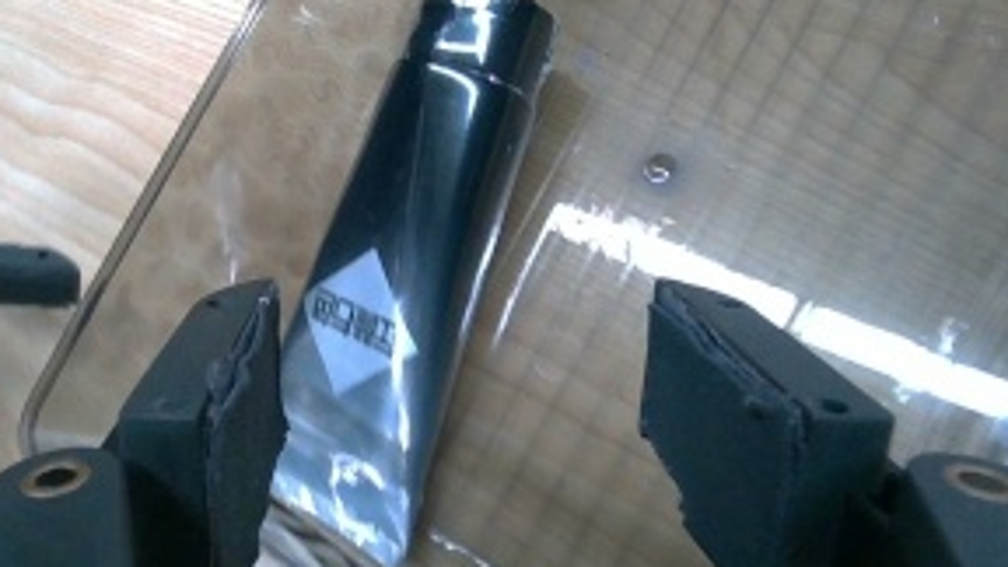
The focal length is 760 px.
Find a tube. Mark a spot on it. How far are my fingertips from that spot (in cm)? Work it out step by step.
Where the fingertips would meet: pixel (458, 337), depth ~ 11.2 cm
Tube: pixel (376, 341), depth ~ 19.2 cm
Forward = object depth - fingertip depth = 19.2 - 11.2 = 8.0 cm
Right of the fingertips ~ -1.4 cm
Down from the fingertips ~ 0.6 cm
Straight-line distance = sqrt(forward**2 + right**2 + down**2) = sqrt(8.0**2 + (-1.4)**2 + 0.6**2) = 8.1 cm
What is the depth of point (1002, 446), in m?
0.154
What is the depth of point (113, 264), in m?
0.168
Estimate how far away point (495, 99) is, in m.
0.185
